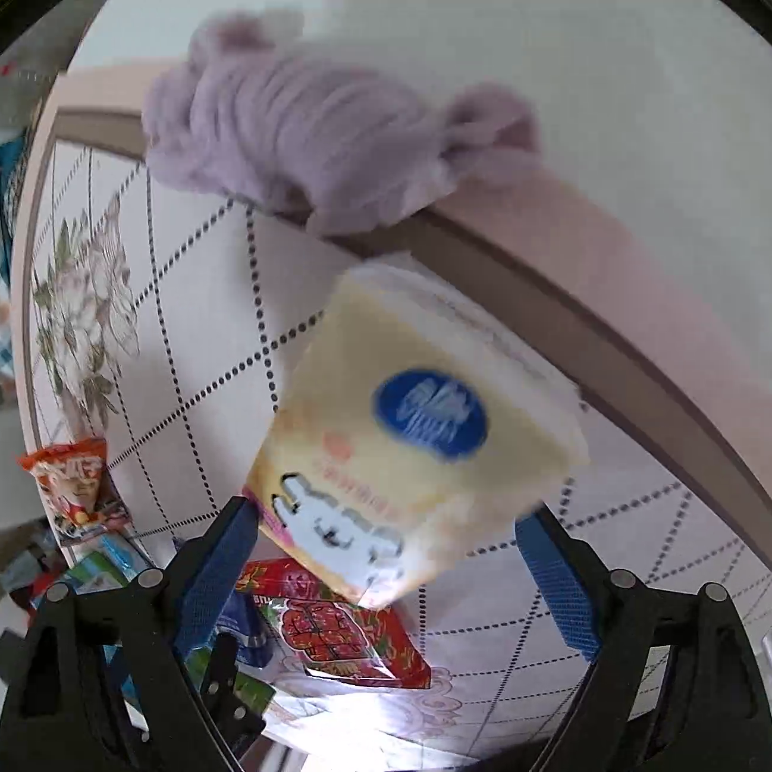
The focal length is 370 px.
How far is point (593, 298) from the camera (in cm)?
9.8
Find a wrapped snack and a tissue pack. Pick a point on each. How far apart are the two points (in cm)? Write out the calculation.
Wrapped snack: at (341, 630), depth: about 15.2 cm
Tissue pack: at (417, 440), depth: about 8.0 cm
Gap across the image: about 10.6 cm
Depth gap = 15.2 - 8.0 = 7.2 cm
Distance = sqrt(gap across the image^2 + depth gap^2) = sqrt(10.6^2 + 7.2^2) = 12.8 cm
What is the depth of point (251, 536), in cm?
10.4
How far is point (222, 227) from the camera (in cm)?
12.1
